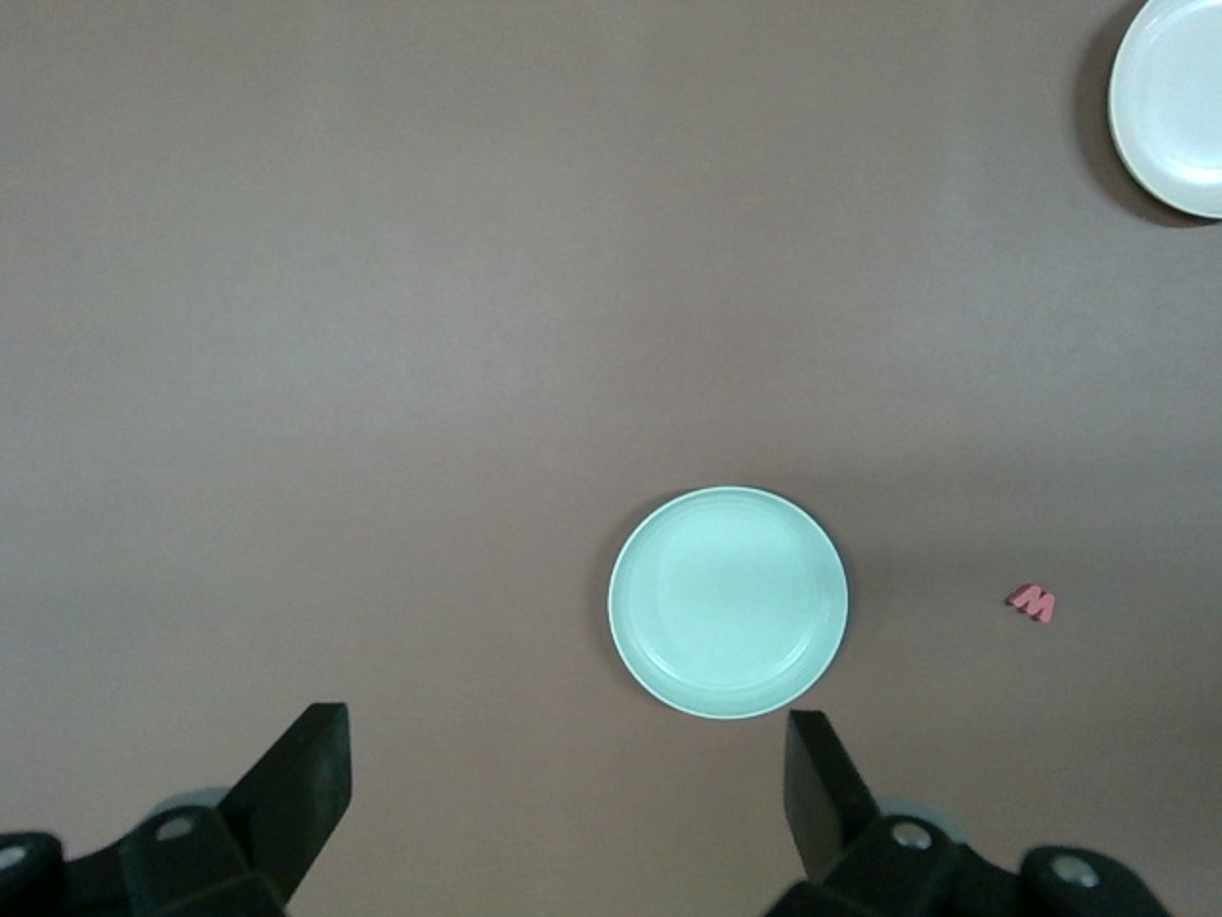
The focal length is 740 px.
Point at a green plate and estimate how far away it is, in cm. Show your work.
Location: (728, 602)
Edge pixels: (610, 602), (846, 602)
Size in pixels = 846 − 610 = 236 px
True size ≈ 19.7 cm
Depth = focal length × true size / size in pixels = 740 × 19.7 / 236 = 61.8 cm
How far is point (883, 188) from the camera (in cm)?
60.8
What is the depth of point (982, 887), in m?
0.100
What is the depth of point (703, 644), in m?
0.641
